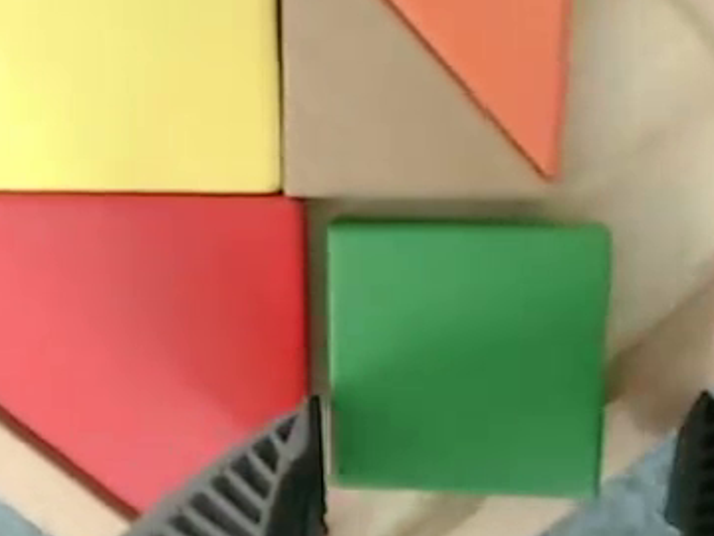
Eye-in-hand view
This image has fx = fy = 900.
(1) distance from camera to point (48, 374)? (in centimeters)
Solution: ~12.4 centimeters
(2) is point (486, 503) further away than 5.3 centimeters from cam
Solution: yes
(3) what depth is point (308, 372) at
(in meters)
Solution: ~0.124 meters
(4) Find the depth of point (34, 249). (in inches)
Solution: ~4.6 inches
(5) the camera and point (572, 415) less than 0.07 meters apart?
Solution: no
